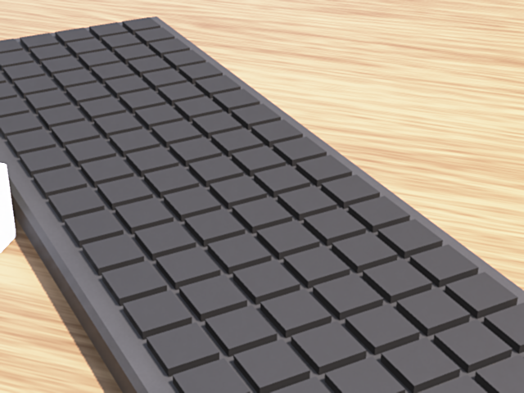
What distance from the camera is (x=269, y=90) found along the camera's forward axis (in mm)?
483

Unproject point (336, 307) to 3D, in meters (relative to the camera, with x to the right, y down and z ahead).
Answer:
(0.023, 0.034, 0.293)

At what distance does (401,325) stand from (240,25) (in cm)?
32.1

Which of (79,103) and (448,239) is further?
(79,103)

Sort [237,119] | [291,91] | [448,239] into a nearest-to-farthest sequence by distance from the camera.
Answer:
[448,239], [237,119], [291,91]

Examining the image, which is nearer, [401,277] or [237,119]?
[401,277]

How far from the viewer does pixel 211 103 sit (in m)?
0.426

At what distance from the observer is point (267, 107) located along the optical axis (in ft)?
1.388

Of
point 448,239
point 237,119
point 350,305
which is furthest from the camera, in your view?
point 237,119

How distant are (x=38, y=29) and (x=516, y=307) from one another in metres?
0.362

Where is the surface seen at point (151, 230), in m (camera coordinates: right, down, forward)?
(-0.039, 0.012, 0.331)

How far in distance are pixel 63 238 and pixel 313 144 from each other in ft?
0.375

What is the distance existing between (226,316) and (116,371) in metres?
0.036

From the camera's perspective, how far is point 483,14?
592mm

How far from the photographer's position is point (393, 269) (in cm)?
31.1

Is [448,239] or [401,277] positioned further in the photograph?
[448,239]

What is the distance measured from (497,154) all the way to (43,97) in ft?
0.673

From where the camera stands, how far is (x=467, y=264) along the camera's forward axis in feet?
1.031

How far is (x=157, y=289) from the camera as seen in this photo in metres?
0.301

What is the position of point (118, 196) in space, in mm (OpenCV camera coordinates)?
(-53, 0, 352)

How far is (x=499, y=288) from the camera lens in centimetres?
30.3

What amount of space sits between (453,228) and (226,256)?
0.328ft

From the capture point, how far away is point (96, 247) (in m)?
0.321
